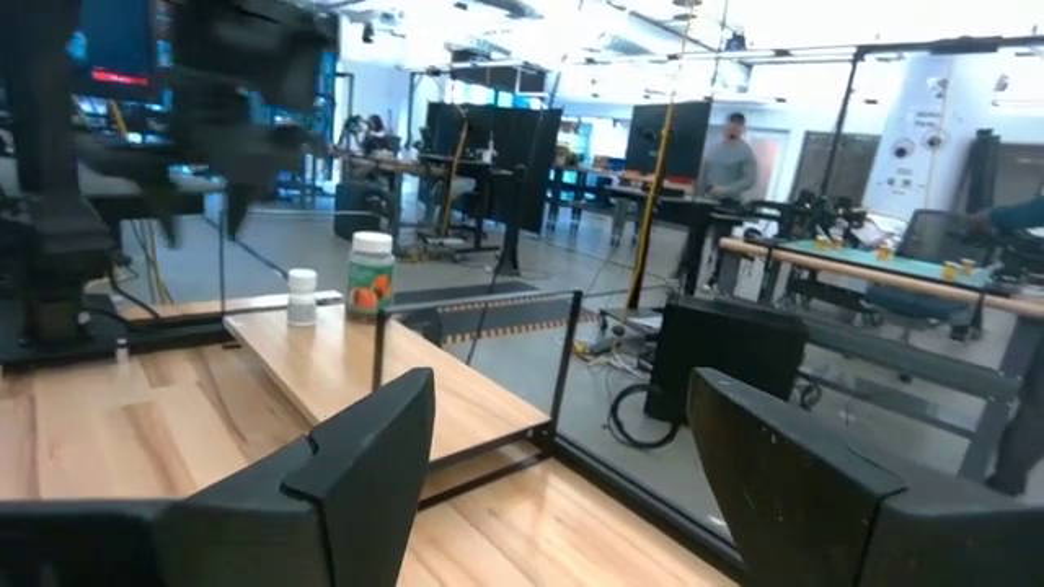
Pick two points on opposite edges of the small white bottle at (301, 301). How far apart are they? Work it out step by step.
Physical span ≈ 7.3 cm
Edge pixels: (301, 269), (301, 326)
Span in pixels = 326 - 269 = 57 px
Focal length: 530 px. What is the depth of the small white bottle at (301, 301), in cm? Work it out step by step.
Depth = focal length * physical span / span in pixels = 530 * 7.3 / 57 = 67.9 cm
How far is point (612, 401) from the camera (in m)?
2.46
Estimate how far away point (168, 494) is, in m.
0.41
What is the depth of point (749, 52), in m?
4.21
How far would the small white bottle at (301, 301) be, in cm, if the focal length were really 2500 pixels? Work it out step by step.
Depth = focal length * physical span / span in pixels = 2500 * 7.3 / 57 = 320.2 cm
